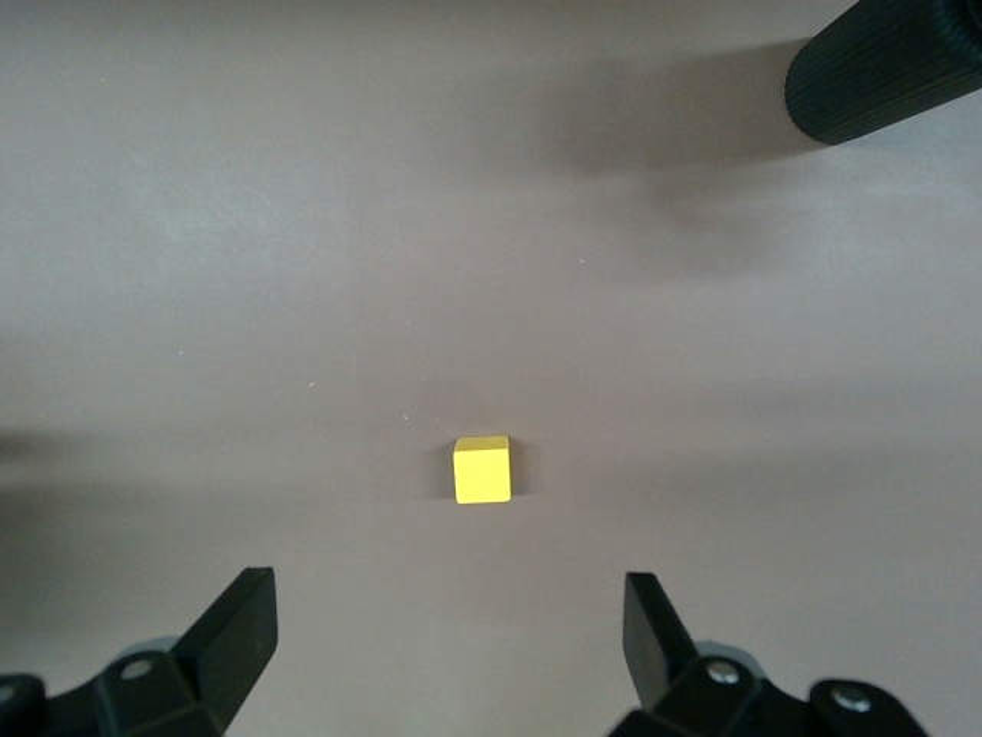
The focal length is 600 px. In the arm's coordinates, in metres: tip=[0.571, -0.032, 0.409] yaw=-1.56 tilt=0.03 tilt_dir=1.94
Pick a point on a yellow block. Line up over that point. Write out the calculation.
Yellow block: at (482, 467)
Going straight down, the gripper lands at: (491, 379)
Gap right in the image ≈ -0.008 m
Gap up in the image ≈ -0.071 m
Image right, in the arm's axes = (cos(yaw), sin(yaw)) = (cos(-1.56), sin(-1.56)) = (0.011, -1.000)
Image up, in the arm's axes = (-sin(yaw), cos(yaw)) = (1.000, 0.011)
Move = gap right · image right + gap up · image up = -0.008 · (0.011, -1.000) + (-0.071) · (1.000, 0.011) = (-0.071, 0.007) m
Target = tip + move = (0.571, -0.032) + (-0.071, 0.007) = (0.500, -0.025) m
Distance to move = √((-0.071)² + 0.007²) = 0.071 m
Already lined up (within 0.02 m)? 0.071 ≥ 0.02, so no
